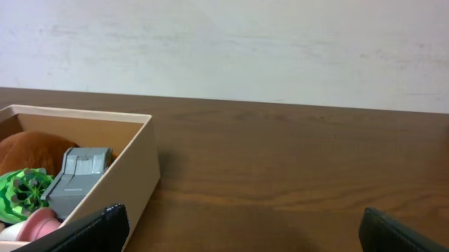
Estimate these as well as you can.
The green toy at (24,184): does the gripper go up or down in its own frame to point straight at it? It's down in the gripper's frame.
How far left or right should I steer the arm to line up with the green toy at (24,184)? Best guess: 207 mm to the left.
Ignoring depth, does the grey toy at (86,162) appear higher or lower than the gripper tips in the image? The grey toy at (86,162) is higher in the image.
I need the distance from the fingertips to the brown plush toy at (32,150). Estimated at 289 mm.
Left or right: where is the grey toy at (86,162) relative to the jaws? Pretty sure it's left.
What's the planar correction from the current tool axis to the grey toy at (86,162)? Go 170 mm to the left and 68 mm down.
